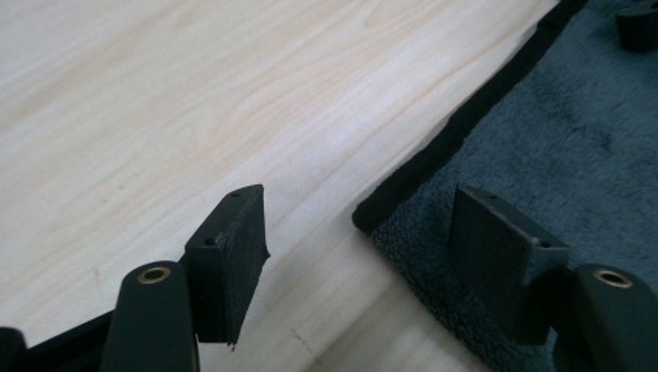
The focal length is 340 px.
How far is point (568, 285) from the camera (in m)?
0.065
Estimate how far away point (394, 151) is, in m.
0.141
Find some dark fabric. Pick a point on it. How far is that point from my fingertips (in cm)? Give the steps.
Where the fingertips would meet: at (357, 208), depth ≈ 11.4 cm
Dark fabric: at (557, 151), depth ≈ 13.8 cm
Forward = object depth − fingertip depth = 13.8 − 11.4 = 2.4 cm
Right of the fingertips ≈ 8.5 cm
Down from the fingertips ≈ -2.2 cm
Total distance = √(forward² + right² + down²) = √(2.4² + 8.5² + (-2.2)²) = 9.1 cm
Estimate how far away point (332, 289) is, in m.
0.117
